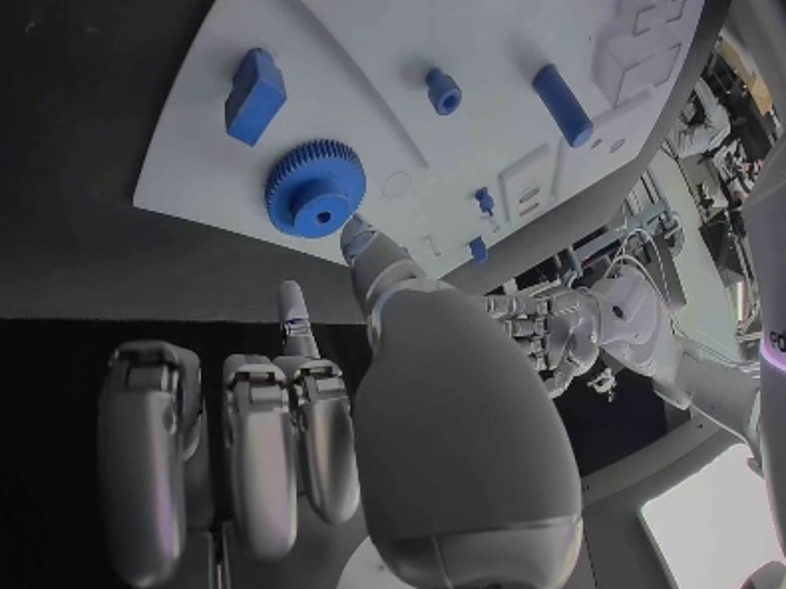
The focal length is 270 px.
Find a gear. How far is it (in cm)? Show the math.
Pixel: (313, 188)
Endpoints: (315, 142), (315, 237)
Size in pixels = 237 − 142 = 95 px
Actual size ≈ 4.7 cm
Depth = focal length × actual size / size in pixels = 270 × 4.7 / 95 = 13.4 cm
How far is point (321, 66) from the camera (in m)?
0.090
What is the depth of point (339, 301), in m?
0.347
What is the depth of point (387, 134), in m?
0.134
